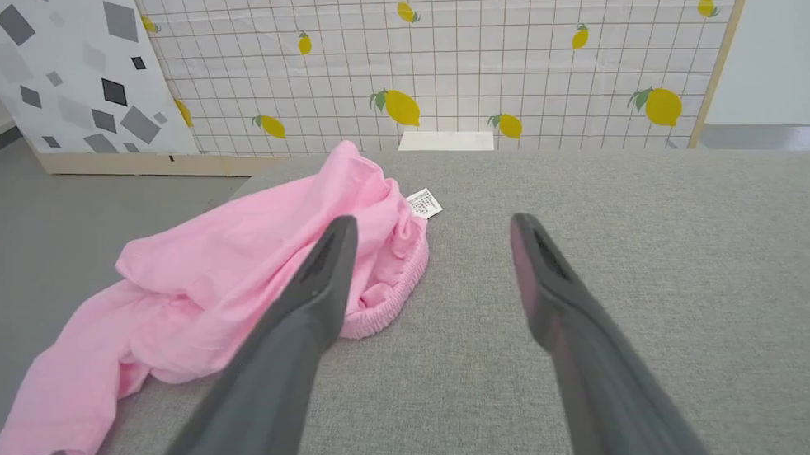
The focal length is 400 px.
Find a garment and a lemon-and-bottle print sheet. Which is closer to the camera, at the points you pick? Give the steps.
Garment: pixel (164, 327), depth ≈ 23.6 cm
Lemon-and-bottle print sheet: pixel (358, 29), depth ≈ 86.5 cm
Depths: 23.6 < 86.5
Answer: garment
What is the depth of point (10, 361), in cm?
72.0
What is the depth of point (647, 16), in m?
0.785
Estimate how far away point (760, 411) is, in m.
0.201
